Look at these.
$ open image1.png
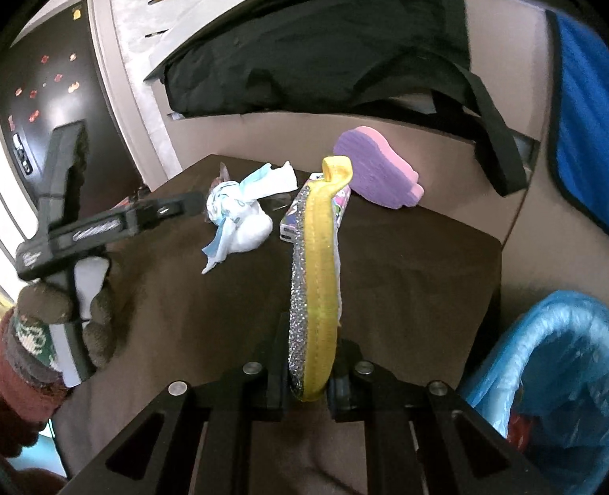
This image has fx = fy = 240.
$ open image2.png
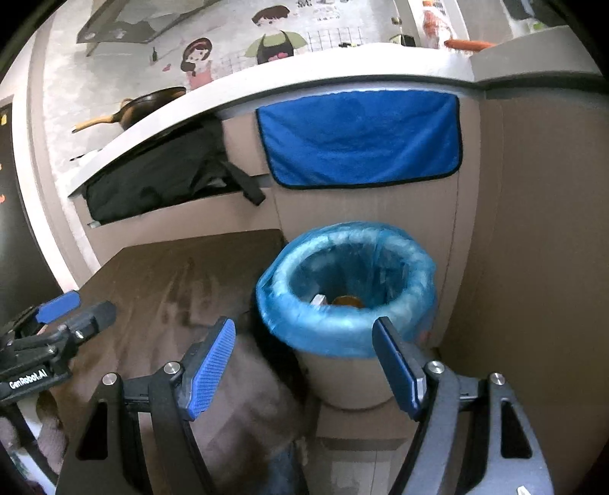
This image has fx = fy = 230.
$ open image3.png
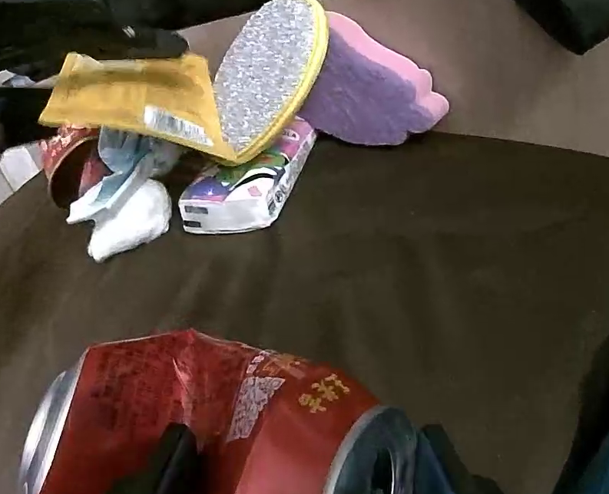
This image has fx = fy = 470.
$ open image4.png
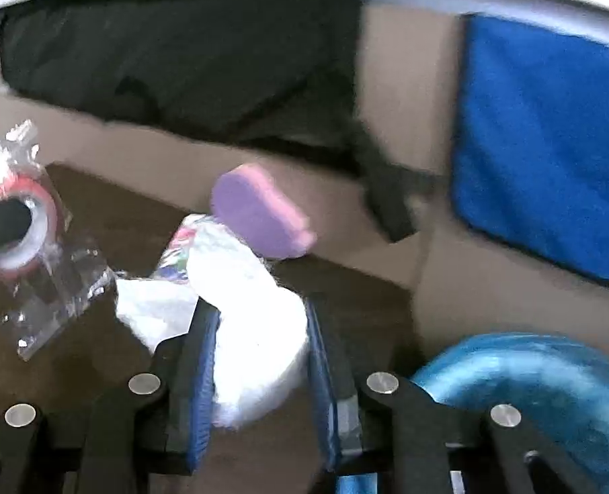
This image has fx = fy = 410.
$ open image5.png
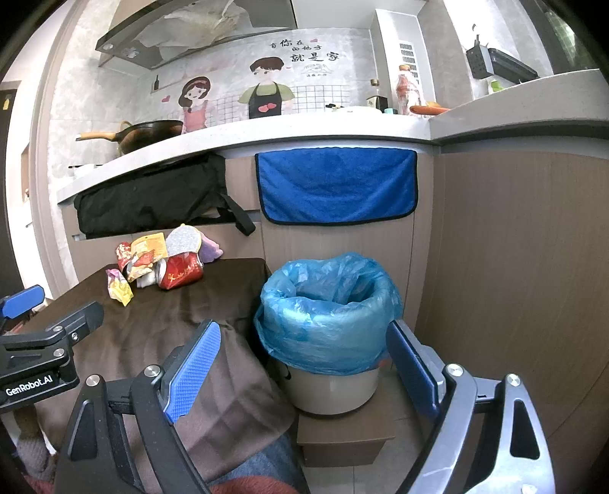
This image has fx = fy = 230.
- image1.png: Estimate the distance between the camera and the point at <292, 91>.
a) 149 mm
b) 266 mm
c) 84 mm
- b)
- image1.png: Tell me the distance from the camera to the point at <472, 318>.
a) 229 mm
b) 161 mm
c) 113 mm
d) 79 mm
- b)
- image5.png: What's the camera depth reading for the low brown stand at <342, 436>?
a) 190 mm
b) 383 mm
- b)
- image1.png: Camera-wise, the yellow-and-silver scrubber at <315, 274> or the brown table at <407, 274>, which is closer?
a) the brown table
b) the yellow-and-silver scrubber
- b)
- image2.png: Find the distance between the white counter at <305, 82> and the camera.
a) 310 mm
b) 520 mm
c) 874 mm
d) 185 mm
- a)
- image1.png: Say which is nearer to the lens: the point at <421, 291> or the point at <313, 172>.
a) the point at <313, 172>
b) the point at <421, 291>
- b)
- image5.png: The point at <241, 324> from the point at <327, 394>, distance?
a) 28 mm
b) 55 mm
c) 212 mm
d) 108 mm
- c)
